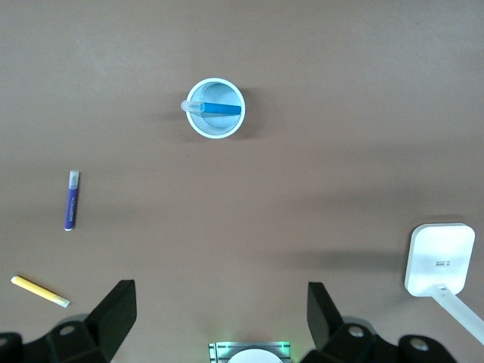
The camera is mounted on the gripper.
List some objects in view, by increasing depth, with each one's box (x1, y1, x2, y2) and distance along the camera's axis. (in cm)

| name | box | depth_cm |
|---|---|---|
| blue marker | [181, 101, 241, 115] | 43.1 |
| white round object | [186, 78, 246, 138] | 51.5 |
| blue marker | [64, 170, 79, 231] | 57.8 |
| white desk lamp | [405, 223, 484, 345] | 59.1 |
| yellow marker | [11, 276, 70, 308] | 64.6 |

